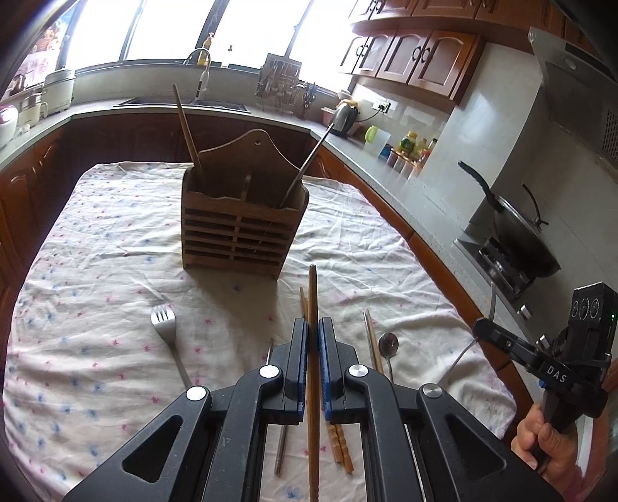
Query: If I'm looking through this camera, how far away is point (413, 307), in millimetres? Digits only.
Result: 453
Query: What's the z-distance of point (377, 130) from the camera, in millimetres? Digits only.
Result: 1328
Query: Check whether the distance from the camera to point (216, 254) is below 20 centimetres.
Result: No
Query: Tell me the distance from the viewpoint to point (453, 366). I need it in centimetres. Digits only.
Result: 36.1
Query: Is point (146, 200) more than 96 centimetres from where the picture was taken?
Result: No
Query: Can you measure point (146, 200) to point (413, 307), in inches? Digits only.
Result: 23.2
